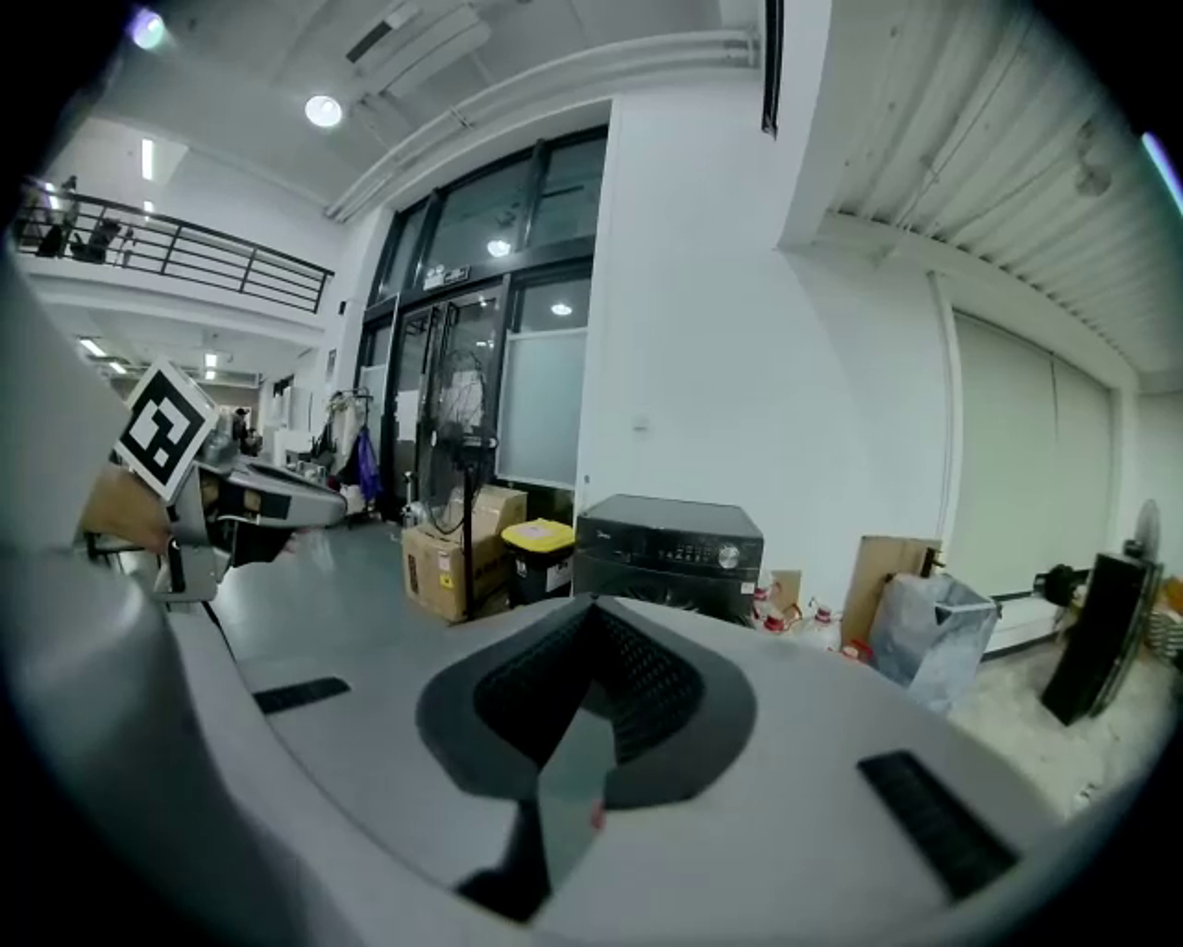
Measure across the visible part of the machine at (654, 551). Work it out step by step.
True size ≈ 59.6 cm
Edge pixels: (575, 538), (760, 569)
Size in pixels = √((760 - 575)² + (569 - 538)²) = 188 px
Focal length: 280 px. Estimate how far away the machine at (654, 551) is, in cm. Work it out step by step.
Distance from the camera = focal length · true size / size in pixels = 280 · 59.6 / 188 = 88.8 cm
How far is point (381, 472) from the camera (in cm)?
289.2
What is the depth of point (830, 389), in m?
1.255
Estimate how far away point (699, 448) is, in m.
1.513
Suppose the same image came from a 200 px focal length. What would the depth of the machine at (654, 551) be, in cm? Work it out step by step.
Distance from the camera = focal length · true size / size in pixels = 200 · 59.6 / 188 = 63.4 cm
